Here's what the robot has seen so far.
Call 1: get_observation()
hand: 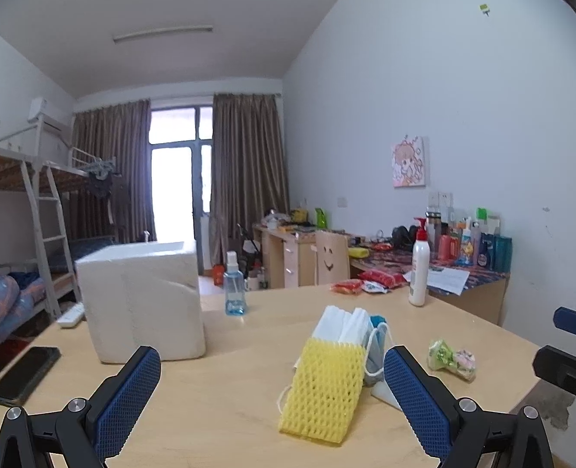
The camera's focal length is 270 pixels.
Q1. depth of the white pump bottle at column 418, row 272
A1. 53.6 cm

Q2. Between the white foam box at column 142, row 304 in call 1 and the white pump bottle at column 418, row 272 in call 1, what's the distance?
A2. 53.9 cm

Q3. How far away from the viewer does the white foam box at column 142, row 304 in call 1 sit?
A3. 30.7 cm

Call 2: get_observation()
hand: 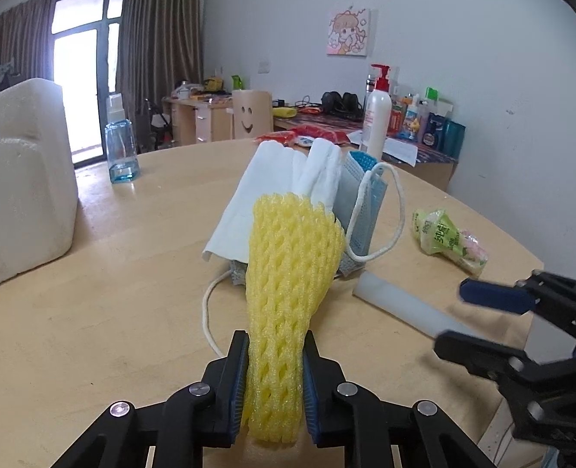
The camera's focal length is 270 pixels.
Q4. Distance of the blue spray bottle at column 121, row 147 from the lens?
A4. 29.8 cm

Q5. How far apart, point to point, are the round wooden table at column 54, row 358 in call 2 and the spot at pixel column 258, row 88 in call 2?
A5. 228.5 cm

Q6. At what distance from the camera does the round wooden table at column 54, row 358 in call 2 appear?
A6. 9.8 cm

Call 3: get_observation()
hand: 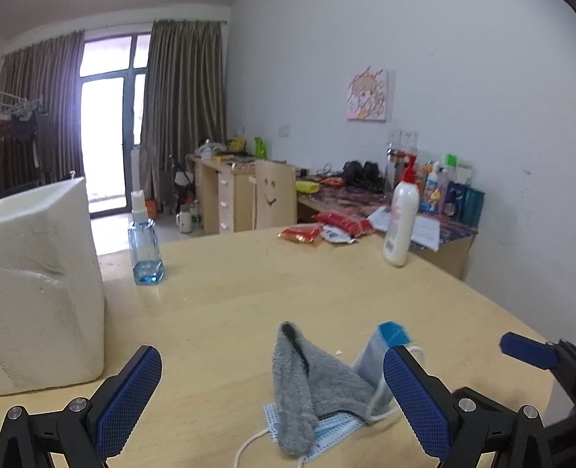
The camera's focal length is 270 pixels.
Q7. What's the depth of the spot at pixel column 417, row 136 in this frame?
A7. 107.4 cm

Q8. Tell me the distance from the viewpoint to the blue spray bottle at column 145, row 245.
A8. 31.5 cm

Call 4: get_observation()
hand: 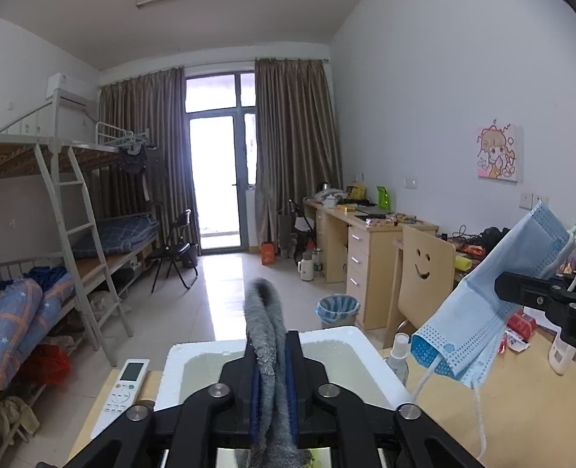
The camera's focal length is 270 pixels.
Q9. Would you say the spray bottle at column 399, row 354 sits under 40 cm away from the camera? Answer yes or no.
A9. yes

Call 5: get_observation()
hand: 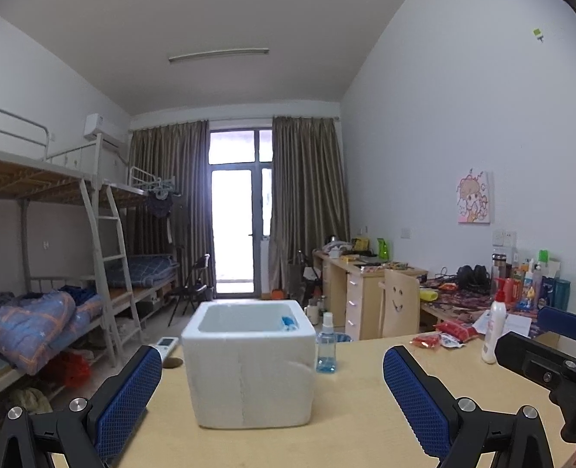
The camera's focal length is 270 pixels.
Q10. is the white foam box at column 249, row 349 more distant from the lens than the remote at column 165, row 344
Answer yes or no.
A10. no

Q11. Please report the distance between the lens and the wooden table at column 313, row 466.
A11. 23.9 cm

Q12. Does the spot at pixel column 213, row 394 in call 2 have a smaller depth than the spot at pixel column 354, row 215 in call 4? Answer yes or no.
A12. yes

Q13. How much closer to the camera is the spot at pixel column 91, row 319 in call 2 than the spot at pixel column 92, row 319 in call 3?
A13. 6.2 cm

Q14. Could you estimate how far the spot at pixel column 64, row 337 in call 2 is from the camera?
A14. 11.3 cm

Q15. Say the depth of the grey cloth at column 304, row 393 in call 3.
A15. 14.9 cm

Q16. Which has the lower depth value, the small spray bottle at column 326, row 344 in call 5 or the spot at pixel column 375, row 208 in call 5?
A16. the small spray bottle at column 326, row 344 in call 5

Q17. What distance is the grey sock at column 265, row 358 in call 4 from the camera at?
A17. 9.2 cm

